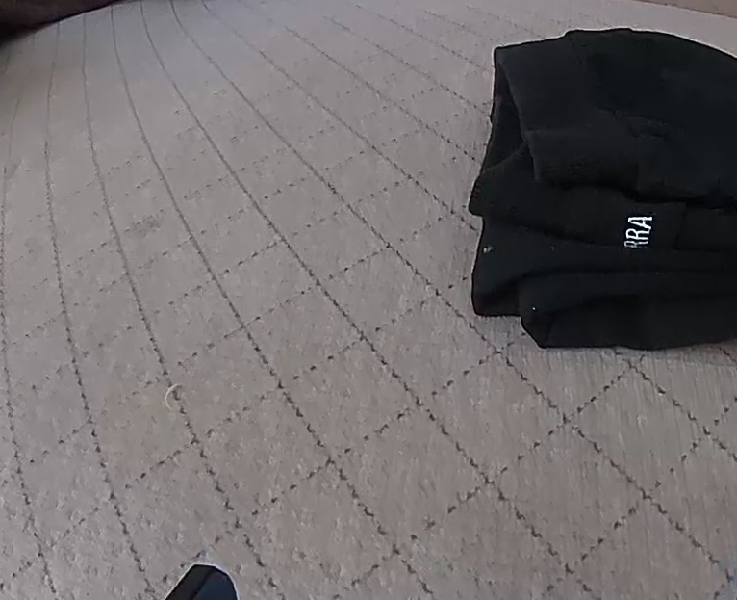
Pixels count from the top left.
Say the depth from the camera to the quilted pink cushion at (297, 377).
200 millimetres

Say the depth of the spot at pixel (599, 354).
189 millimetres

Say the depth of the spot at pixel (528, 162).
200 millimetres

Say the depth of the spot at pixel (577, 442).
167 millimetres

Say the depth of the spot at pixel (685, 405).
170 millimetres

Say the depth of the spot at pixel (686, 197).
172 millimetres

